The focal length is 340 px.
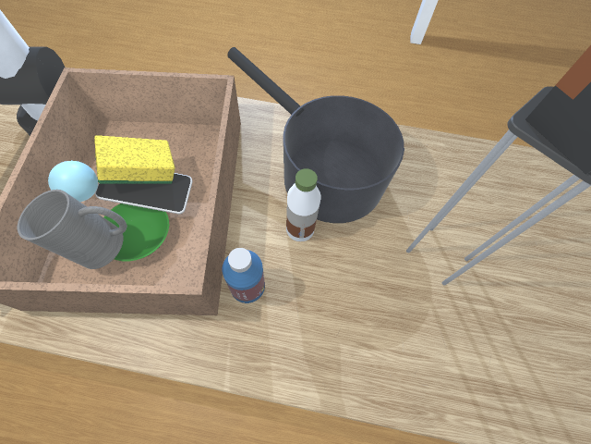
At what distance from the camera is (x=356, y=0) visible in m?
2.126

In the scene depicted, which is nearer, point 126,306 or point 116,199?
point 126,306

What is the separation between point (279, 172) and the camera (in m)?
0.656

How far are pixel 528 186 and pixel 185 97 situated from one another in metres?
0.693

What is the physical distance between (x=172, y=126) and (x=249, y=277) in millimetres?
412

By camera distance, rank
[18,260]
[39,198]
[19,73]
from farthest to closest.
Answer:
[19,73] → [18,260] → [39,198]

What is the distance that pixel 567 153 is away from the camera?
0.964 feet

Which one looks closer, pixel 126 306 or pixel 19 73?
pixel 126 306

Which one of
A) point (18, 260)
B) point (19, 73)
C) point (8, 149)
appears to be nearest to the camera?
point (18, 260)

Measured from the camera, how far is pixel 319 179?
646 mm

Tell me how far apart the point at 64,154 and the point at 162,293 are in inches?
14.19

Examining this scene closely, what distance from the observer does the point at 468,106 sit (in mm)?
1724

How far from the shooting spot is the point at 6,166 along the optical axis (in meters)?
0.637

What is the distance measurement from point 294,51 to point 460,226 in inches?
63.37

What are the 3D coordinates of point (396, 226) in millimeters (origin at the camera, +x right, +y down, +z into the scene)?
(184, 8, 611)

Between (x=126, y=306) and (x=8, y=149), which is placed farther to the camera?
(x=8, y=149)

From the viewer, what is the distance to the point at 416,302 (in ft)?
1.796

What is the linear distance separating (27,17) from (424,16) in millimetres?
2229

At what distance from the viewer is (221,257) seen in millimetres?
539

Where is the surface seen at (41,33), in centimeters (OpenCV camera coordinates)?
(-140.6, -103.9, 185.4)

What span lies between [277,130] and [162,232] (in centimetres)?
31.2

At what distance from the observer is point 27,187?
507mm

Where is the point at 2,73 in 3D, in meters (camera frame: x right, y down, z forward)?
(-0.480, -0.242, 0.549)
